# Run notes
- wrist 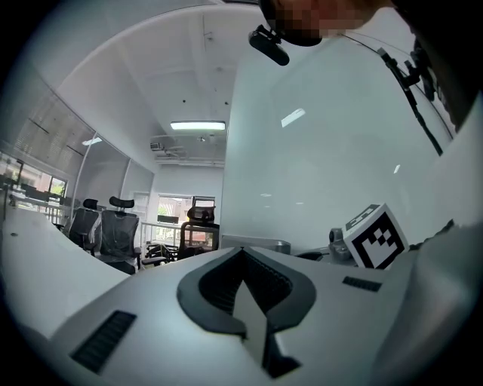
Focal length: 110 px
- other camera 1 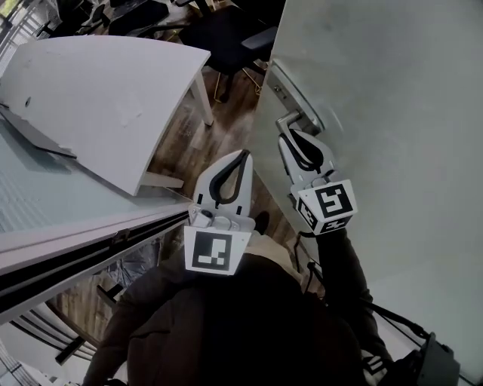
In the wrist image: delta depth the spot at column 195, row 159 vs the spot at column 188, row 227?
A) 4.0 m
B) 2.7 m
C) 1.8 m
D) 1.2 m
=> B)
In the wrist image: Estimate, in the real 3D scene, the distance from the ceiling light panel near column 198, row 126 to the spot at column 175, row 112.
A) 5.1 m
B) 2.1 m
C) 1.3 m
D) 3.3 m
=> C)
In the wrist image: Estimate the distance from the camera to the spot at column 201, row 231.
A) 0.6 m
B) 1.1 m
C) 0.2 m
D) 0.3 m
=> B)
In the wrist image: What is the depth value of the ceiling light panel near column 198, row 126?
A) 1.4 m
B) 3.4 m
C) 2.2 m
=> C)
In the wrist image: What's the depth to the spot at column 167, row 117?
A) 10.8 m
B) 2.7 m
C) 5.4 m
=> B)
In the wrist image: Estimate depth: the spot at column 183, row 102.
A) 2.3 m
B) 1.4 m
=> A)
